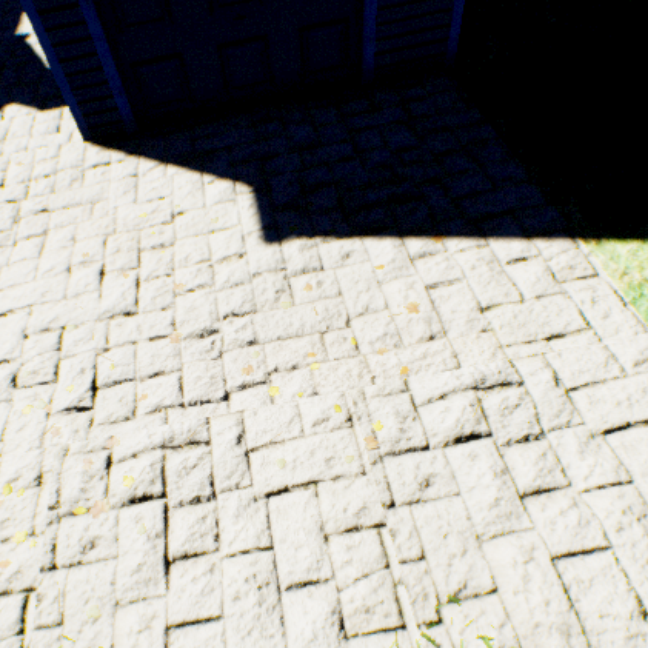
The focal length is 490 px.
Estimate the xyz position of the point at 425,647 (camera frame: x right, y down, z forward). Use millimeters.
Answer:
(614, 1961, 2824)

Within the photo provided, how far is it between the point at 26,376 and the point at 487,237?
4.64 metres

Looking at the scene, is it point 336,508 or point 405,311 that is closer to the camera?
point 336,508

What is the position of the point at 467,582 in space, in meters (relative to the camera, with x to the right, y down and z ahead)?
(0.91, 1.66, 3.07)

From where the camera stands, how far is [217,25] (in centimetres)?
653

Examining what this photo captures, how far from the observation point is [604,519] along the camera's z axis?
333 centimetres

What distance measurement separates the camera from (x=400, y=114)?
687 cm

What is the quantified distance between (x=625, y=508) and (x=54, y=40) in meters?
7.51

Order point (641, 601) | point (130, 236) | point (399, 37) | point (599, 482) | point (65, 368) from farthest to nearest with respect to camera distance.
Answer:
1. point (399, 37)
2. point (130, 236)
3. point (65, 368)
4. point (599, 482)
5. point (641, 601)

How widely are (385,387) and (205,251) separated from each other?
2.53 m

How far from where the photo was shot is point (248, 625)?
2899 millimetres

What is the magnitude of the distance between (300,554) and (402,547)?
688 millimetres

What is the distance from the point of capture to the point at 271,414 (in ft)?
13.0

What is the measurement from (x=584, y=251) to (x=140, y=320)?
13.9ft

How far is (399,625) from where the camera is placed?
2.90m

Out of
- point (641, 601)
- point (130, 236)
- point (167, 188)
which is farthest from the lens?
point (167, 188)

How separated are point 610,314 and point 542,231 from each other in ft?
3.72

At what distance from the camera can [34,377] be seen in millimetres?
4299

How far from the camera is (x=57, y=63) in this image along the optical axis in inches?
247

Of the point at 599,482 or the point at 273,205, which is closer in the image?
the point at 599,482

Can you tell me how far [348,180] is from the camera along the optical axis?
19.7 ft

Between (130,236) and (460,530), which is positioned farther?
(130,236)

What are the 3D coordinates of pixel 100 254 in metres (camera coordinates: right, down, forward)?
(-2.50, -0.75, 5.41)
